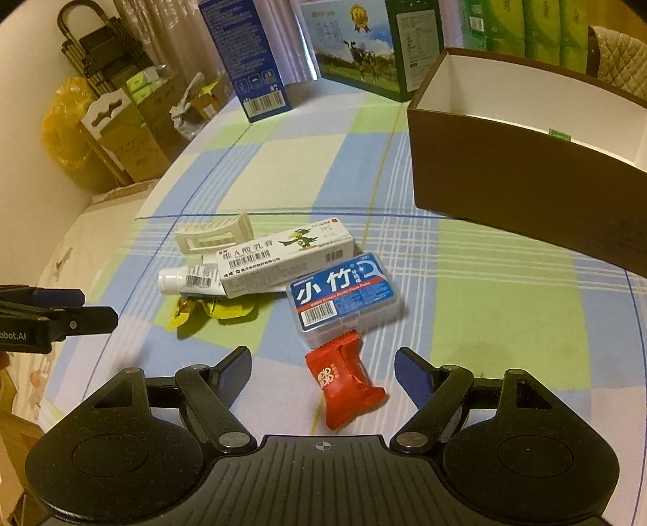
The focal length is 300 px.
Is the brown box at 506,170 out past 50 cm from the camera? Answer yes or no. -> No
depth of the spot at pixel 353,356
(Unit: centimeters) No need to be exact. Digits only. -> 22
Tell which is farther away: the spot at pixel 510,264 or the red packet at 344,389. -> spot at pixel 510,264
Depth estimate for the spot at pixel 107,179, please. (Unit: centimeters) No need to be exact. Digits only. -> 122
